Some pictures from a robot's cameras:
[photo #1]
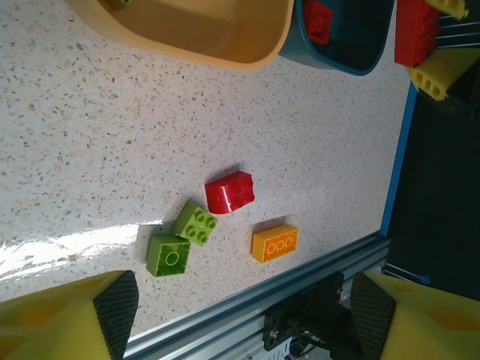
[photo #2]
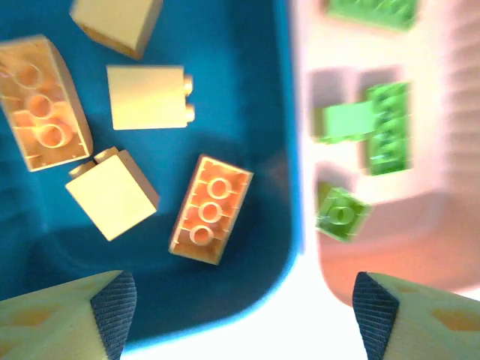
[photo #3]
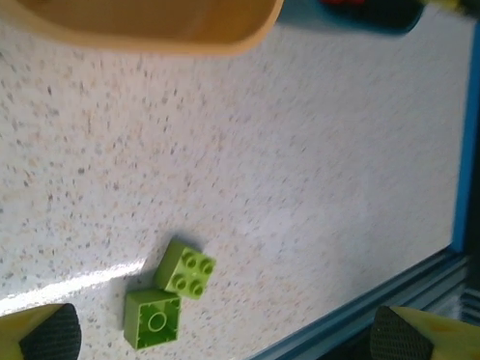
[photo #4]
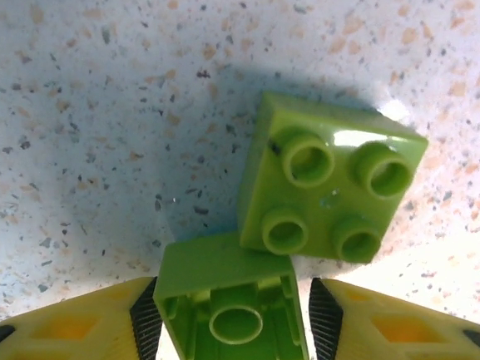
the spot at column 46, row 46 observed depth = 68 millimetres.
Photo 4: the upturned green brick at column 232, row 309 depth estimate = 80 millimetres.
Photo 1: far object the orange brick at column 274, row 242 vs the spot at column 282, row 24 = The orange brick at column 274, row 242.
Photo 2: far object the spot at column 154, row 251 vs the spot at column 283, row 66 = The spot at column 154, row 251.
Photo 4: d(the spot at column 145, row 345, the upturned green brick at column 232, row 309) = 22 millimetres.
